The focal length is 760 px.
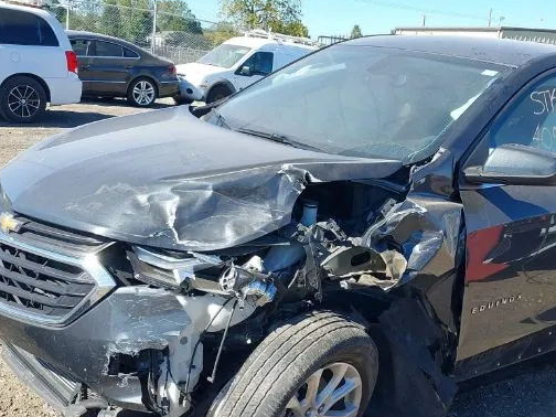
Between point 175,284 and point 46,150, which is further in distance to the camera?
point 46,150

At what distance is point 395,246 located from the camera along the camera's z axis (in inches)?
123

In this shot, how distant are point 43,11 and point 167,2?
25722 mm

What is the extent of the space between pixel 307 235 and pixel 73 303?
3.03 feet

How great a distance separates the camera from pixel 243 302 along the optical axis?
2.82 metres

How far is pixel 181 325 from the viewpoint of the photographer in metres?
2.73

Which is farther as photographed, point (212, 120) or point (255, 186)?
point (212, 120)

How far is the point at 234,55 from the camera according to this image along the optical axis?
59.4 ft

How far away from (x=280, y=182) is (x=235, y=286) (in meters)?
0.51

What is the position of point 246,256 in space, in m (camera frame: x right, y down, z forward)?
(-0.12, 0.19, 2.93)

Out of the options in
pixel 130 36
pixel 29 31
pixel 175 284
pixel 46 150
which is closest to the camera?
pixel 175 284

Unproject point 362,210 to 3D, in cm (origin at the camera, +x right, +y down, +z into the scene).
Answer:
(37, 1, 335)

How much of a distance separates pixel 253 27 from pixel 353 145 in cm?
3383

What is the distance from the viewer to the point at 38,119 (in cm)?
1268

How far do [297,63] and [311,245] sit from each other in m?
2.20

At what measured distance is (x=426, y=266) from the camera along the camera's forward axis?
3142mm

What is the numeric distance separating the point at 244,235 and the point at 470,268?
3.57ft

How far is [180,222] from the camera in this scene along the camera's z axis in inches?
114

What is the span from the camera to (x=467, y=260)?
3295 millimetres

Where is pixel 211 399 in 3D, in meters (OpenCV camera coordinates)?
(-0.26, 0.75, 2.95)

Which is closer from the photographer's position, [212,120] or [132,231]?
[132,231]

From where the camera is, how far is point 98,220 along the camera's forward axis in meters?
2.95

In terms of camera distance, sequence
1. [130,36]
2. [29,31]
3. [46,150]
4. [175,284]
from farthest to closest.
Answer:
[130,36]
[29,31]
[46,150]
[175,284]
